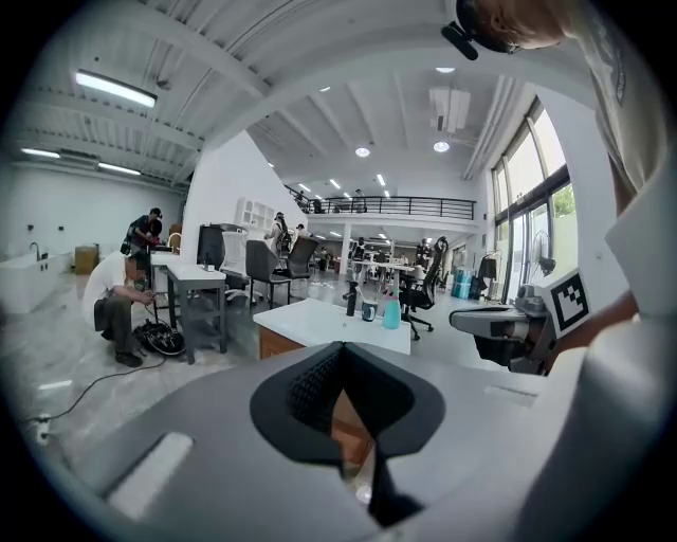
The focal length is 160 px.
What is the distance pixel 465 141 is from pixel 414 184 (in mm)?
2663

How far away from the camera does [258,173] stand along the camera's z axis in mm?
3423

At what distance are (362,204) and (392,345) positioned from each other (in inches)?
276.22

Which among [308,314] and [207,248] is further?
[207,248]

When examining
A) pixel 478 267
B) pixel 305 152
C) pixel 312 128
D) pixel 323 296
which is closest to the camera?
pixel 323 296

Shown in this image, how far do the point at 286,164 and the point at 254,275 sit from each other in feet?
26.448

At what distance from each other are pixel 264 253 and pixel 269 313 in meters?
0.971

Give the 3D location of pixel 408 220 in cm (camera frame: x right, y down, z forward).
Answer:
(260.7, -180.3, 568.3)

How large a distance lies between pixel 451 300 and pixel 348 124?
22.787 feet

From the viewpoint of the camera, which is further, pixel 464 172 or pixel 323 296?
pixel 464 172

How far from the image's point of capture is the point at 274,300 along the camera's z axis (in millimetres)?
2171

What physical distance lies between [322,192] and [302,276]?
26.035 feet

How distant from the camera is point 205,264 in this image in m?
1.270

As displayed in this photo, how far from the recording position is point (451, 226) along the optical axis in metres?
5.065

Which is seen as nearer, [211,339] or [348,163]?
[211,339]

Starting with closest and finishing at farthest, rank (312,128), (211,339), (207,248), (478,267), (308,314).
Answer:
1. (308,314)
2. (211,339)
3. (207,248)
4. (478,267)
5. (312,128)

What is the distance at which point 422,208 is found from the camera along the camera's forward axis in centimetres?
569.9

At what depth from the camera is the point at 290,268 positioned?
1.963 metres

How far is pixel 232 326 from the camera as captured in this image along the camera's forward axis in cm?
144.4

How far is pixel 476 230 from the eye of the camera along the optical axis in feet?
15.121

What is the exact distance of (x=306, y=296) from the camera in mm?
2681

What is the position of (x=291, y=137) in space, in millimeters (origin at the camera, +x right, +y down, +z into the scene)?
(-2062, -5519, 5458)

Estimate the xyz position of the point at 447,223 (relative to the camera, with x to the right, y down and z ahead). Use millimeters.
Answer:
(3938, -1616, 5100)
